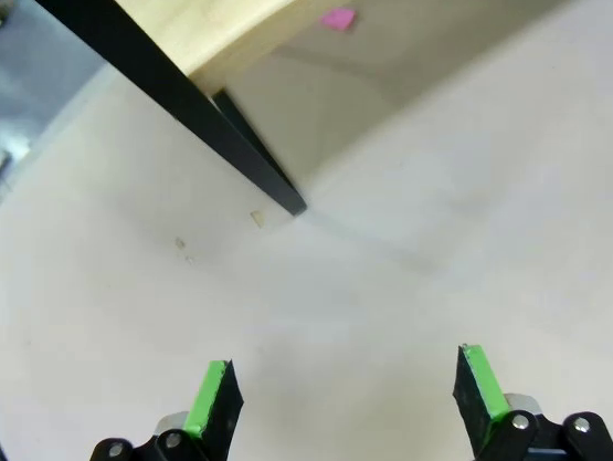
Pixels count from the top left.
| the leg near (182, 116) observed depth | 11 centimetres |
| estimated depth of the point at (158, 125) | 29 centimetres |
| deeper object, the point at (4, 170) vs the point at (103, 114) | The point at (4, 170) |
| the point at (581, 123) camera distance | 23 centimetres |
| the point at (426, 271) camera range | 23 centimetres |
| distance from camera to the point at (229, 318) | 26 centimetres |
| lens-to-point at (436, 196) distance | 24 centimetres |
